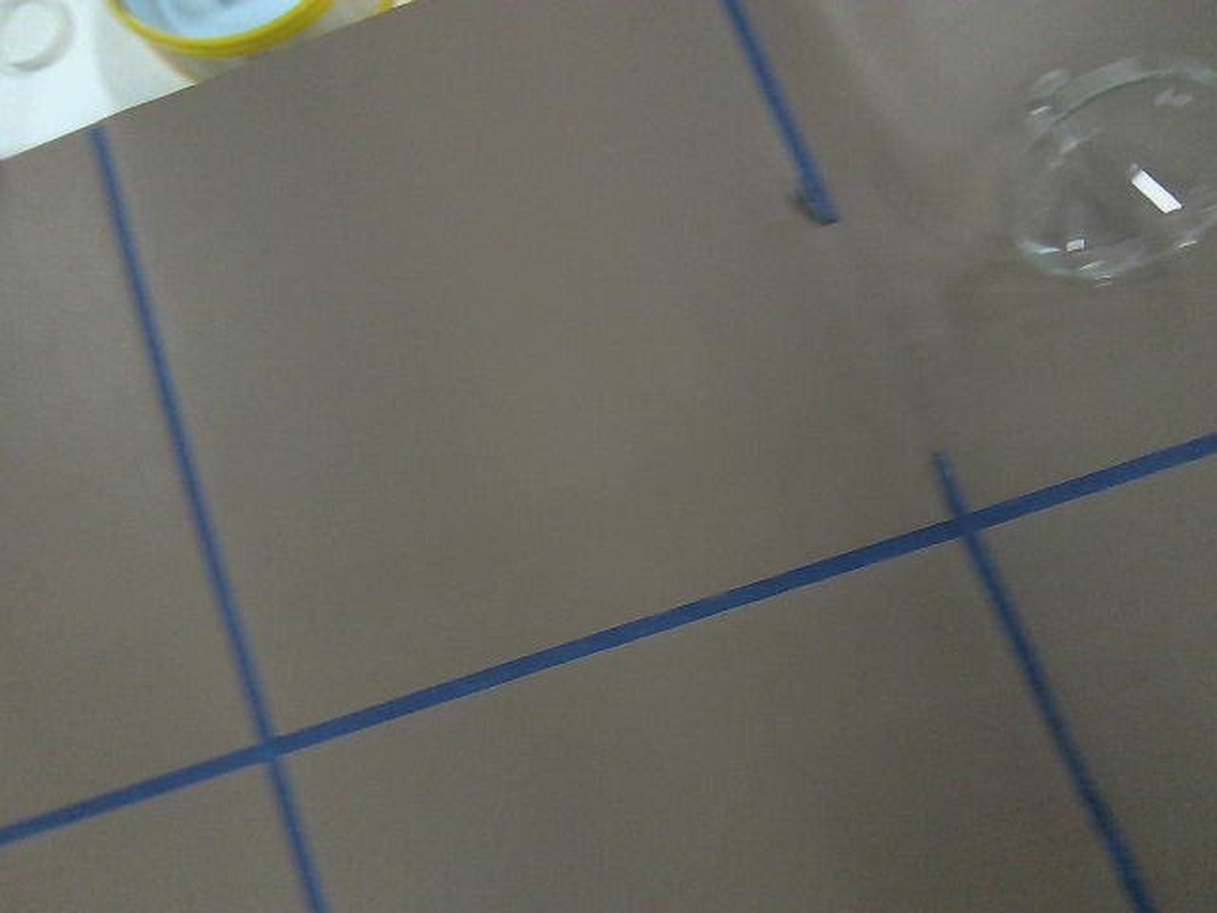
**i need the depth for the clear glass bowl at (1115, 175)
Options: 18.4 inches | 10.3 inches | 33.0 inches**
18.4 inches

